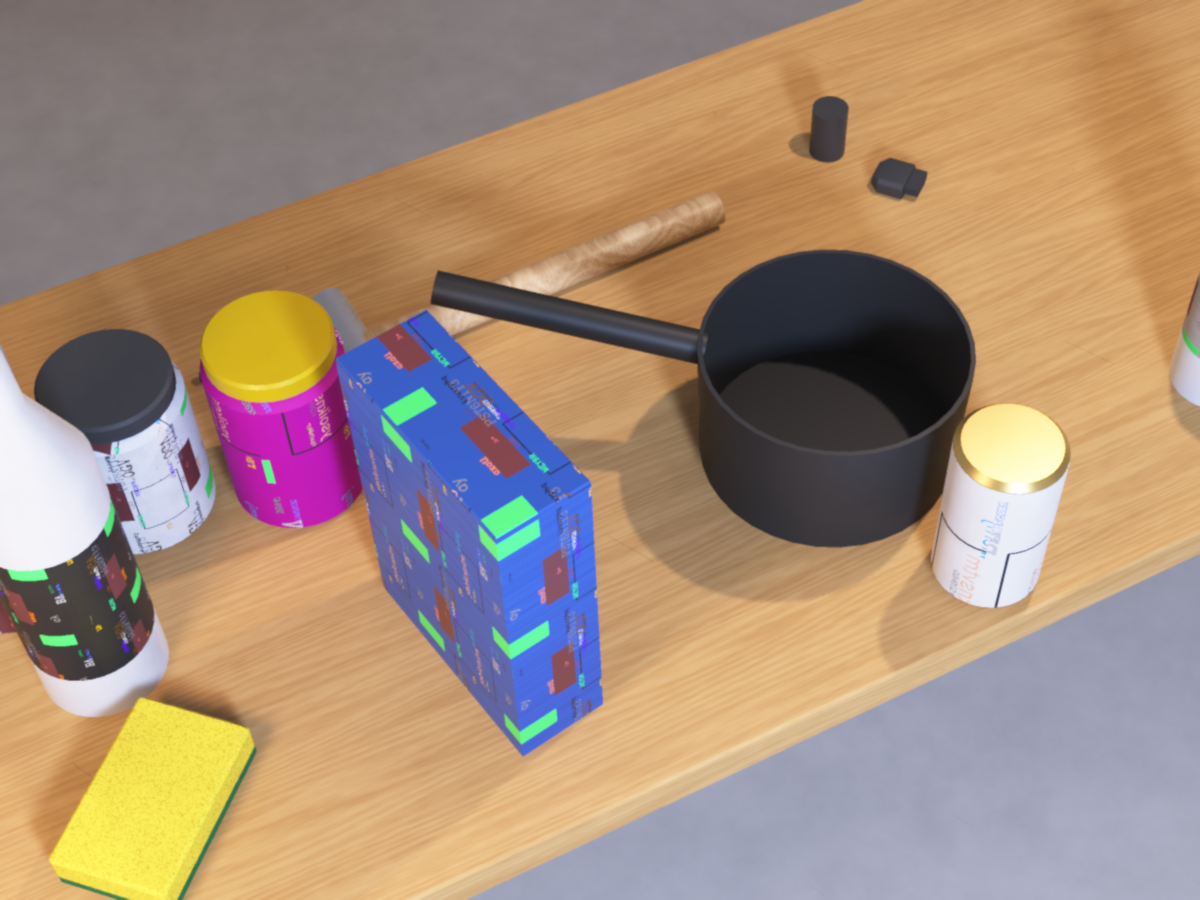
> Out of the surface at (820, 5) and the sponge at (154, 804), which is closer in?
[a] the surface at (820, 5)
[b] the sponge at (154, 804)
[b] the sponge at (154, 804)
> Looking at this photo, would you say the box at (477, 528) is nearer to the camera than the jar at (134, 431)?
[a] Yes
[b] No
[a] Yes
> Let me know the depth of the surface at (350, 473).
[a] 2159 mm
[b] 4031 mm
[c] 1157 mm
[c] 1157 mm
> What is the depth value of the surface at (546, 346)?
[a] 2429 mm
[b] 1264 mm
[b] 1264 mm
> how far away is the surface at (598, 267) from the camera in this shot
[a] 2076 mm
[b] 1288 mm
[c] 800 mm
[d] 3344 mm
[b] 1288 mm
